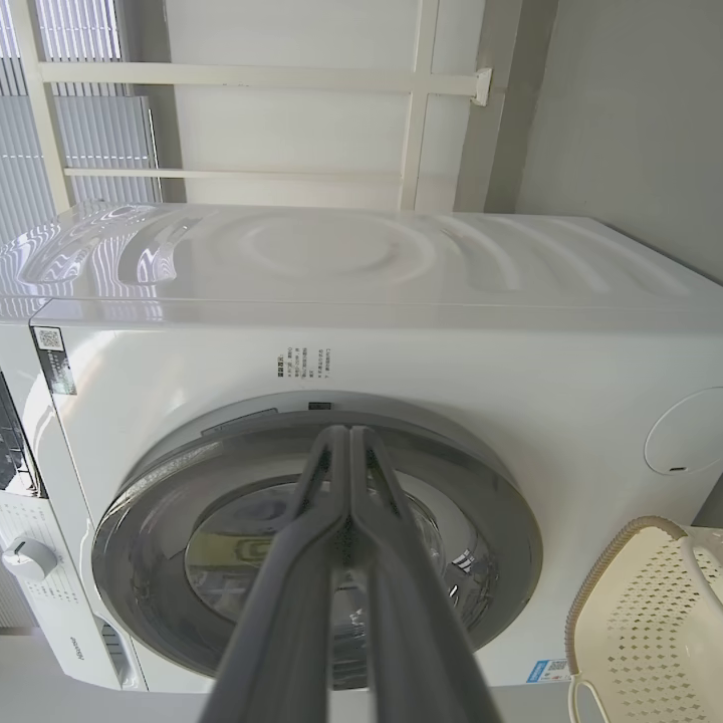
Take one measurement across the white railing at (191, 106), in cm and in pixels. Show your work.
Physical size ≈ 77.8 cm
Endpoints: (31, 106), (426, 106)
Size in the image = 426 − 31 = 395 px
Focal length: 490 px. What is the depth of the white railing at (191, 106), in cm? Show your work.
Depth = focal length × physical size / size in the image = 490 × 77.8 / 395 = 96.5 cm
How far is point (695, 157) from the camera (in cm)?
55.0
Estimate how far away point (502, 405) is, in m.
0.423
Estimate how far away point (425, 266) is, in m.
0.495
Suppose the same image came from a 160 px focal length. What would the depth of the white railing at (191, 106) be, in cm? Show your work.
Depth = focal length × physical size / size in the image = 160 × 77.8 / 395 = 31.5 cm
